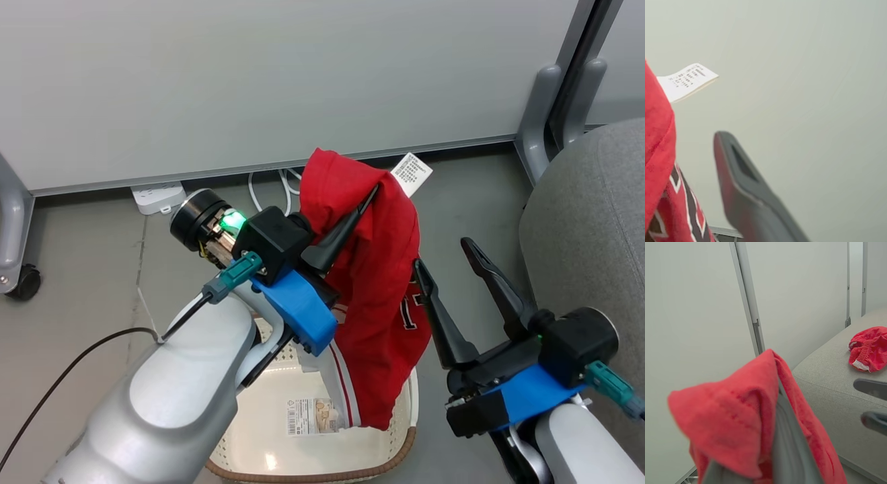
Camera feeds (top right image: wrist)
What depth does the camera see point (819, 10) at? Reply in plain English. The camera is separated from point (819, 10) by 0.562 metres.
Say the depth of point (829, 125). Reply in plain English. The distance between the lens and point (829, 125) is 0.634 metres.
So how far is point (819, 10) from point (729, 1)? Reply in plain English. The direct distance between point (819, 10) and point (729, 1) works out to 0.152 metres.
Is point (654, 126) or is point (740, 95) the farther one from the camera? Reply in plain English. Between point (740, 95) and point (654, 126), the one that lies farther from the camera is point (740, 95).
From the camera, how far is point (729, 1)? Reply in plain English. By my estimate, point (729, 1) is 0.557 metres from the camera.
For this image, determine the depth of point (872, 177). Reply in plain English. Point (872, 177) sits 0.671 metres from the camera.
